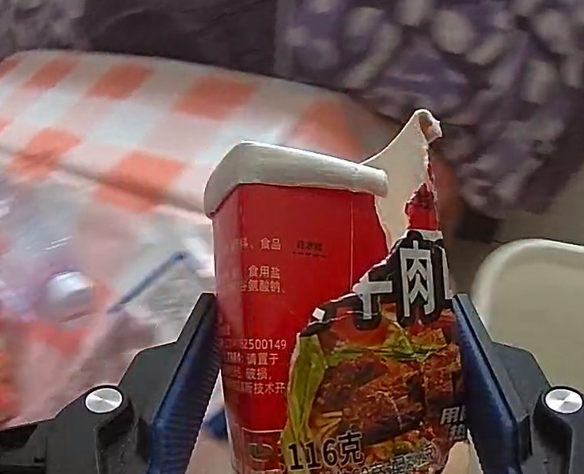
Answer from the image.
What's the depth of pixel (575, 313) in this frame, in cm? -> 31.0 cm.
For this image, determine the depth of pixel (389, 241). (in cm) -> 10.1 cm.
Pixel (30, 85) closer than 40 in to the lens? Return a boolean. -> True
